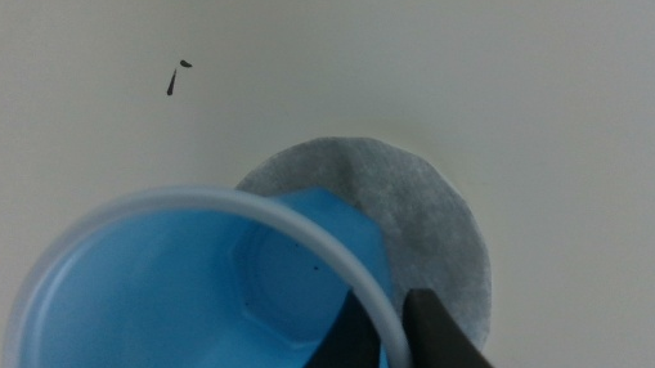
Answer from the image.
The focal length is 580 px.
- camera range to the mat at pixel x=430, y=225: 15 cm
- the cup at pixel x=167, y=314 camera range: 14 cm
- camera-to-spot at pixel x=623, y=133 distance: 14 cm
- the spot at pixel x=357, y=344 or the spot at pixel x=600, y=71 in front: the spot at pixel x=357, y=344
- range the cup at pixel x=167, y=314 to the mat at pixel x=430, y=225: 7 cm
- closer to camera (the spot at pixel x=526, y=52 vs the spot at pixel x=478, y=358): the spot at pixel x=478, y=358
